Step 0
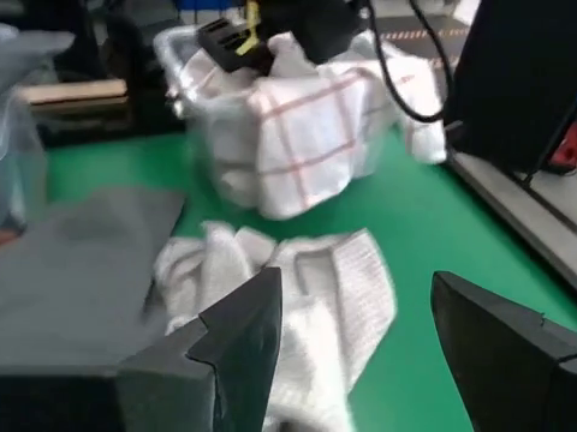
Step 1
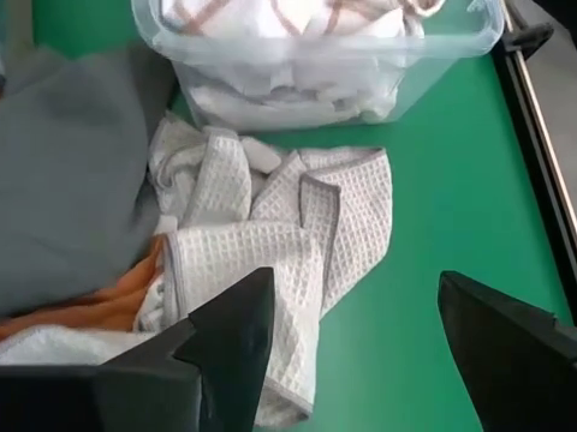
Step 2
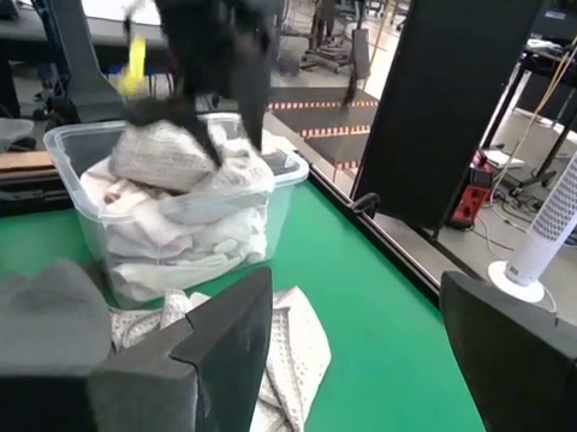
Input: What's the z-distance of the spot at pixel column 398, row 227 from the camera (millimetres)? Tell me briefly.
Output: Around 2214 millimetres.
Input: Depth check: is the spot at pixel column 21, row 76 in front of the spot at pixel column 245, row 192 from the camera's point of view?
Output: no
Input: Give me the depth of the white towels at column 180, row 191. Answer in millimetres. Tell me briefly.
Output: The white towels at column 180, row 191 sits about 442 millimetres away.
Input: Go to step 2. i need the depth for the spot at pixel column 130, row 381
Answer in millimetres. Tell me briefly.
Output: It's 42 millimetres away.
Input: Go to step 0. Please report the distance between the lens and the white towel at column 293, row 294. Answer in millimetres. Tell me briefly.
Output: Close to 347 millimetres.
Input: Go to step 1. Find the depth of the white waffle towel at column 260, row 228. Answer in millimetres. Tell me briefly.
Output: About 320 millimetres from the camera.
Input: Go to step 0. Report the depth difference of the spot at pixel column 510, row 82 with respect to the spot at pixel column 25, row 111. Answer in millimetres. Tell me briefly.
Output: The gap is 1253 millimetres.
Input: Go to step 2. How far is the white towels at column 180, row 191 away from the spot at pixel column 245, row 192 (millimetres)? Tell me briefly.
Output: About 75 millimetres apart.
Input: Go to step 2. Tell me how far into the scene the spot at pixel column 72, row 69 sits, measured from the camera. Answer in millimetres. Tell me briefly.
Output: I'd estimate 502 millimetres.
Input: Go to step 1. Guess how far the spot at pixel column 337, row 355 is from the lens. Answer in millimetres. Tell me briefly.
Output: About 336 millimetres.
